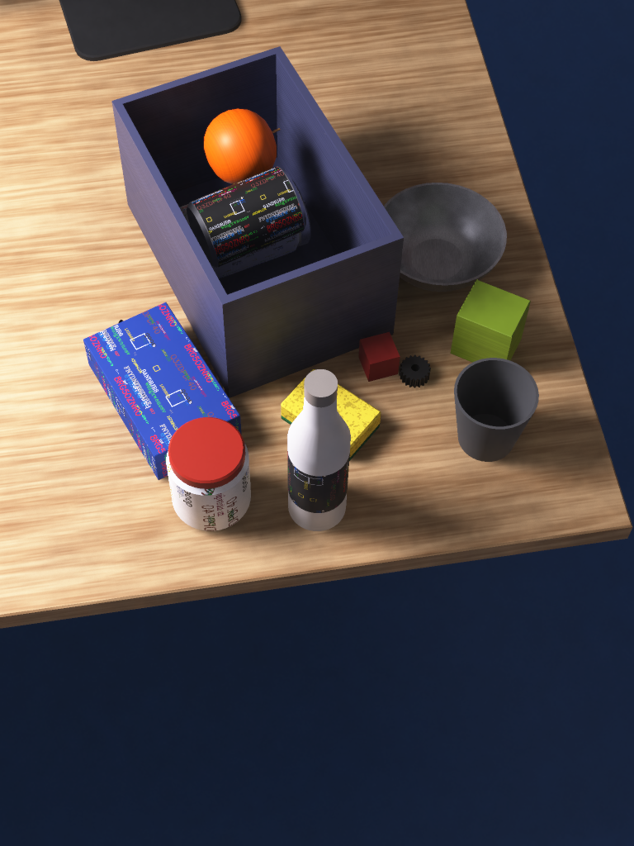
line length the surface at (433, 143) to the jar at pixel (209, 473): 1.9ft.
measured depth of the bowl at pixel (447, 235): 5.3ft.
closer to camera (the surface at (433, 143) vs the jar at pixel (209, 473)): The jar at pixel (209, 473).
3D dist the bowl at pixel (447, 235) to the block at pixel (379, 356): 0.7ft.
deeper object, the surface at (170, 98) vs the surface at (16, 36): The surface at (16, 36).
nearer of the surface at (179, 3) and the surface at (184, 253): The surface at (184, 253).
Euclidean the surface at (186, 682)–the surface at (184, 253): 3.0ft.
